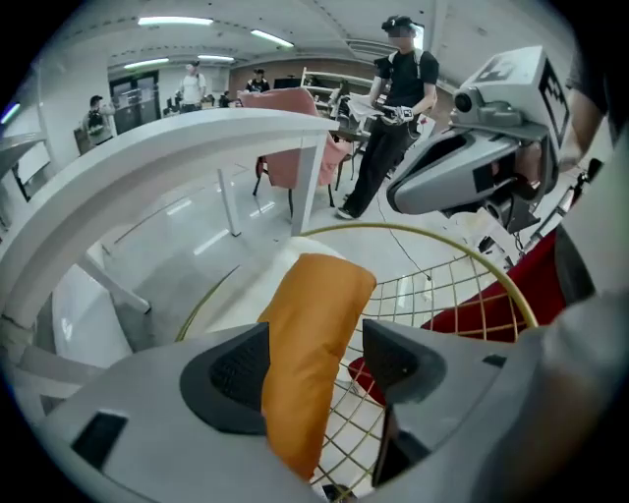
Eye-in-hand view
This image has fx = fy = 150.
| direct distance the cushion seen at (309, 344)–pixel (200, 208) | 142.4 centimeters. |
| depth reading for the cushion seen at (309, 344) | 15.3 centimeters. |
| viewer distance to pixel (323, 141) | 36.8 centimeters. |
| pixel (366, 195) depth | 121.3 centimeters. |
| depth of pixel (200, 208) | 106.8 centimeters. |
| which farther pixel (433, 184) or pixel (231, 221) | Pixel (231, 221). |
